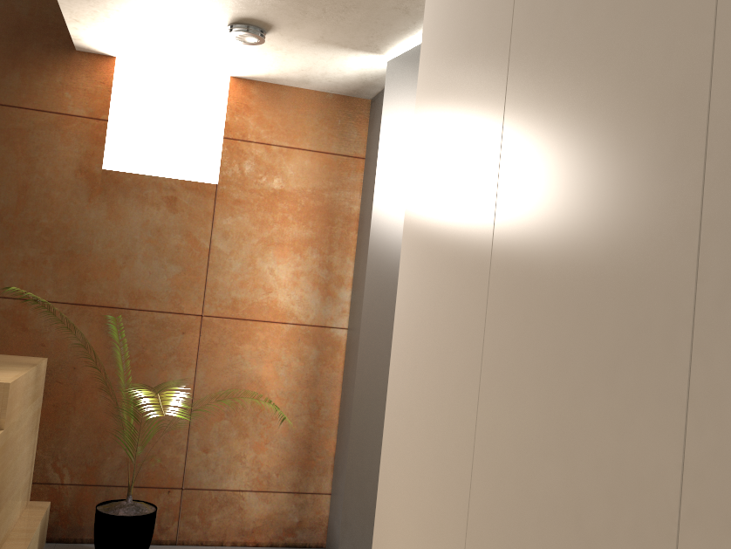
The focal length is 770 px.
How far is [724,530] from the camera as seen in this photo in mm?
1110

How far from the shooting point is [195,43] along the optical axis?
369cm

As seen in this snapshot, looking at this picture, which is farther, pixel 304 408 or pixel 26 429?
pixel 304 408

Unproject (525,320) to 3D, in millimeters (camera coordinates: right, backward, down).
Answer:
(366, -1772, 105)

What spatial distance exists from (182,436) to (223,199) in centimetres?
128

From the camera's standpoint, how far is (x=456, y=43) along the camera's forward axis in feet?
7.95

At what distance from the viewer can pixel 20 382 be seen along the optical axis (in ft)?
10.6

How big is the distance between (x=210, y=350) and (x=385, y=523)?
6.07ft

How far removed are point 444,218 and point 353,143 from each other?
6.94 ft

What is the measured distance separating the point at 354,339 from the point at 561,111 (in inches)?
103

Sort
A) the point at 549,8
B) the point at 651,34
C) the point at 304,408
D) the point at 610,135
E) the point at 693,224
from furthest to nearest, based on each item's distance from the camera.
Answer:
1. the point at 304,408
2. the point at 549,8
3. the point at 610,135
4. the point at 651,34
5. the point at 693,224

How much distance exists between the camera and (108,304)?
4.04 meters

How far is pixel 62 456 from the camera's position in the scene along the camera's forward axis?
13.0 ft

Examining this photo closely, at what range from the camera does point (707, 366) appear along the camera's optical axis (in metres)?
1.18

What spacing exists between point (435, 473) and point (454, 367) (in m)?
0.32

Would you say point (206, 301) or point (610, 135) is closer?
point (610, 135)

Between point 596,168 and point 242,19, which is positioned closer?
point 596,168

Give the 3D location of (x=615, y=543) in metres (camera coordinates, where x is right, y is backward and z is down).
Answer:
(0.43, -1.36, 0.47)

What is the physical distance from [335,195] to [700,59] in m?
3.18

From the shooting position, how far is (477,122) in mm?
2181

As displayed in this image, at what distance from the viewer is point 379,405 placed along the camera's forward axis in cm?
328

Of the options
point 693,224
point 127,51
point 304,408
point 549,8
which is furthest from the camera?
point 304,408

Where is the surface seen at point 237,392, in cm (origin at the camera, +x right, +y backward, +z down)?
(-69, -421, 64)
